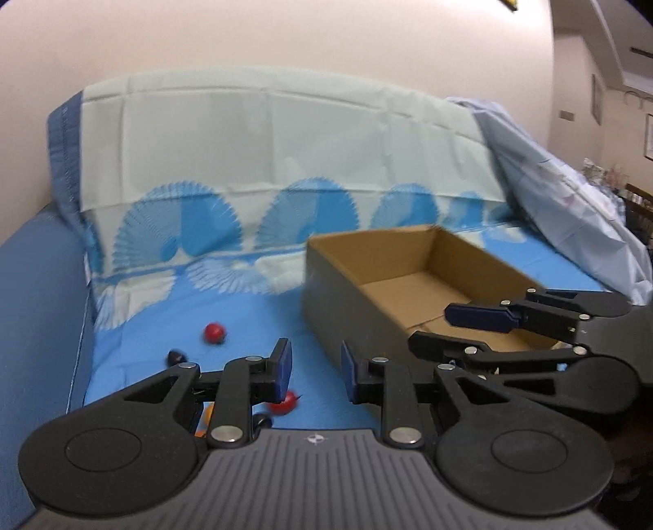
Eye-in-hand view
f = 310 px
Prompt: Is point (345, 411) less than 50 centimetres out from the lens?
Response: yes

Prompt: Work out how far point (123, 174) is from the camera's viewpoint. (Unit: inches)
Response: 18 inches

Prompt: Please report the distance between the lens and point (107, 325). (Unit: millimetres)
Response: 426 millimetres

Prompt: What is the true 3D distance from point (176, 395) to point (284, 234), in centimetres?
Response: 61 centimetres

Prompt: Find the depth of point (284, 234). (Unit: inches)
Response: 26 inches

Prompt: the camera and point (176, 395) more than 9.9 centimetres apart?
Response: no

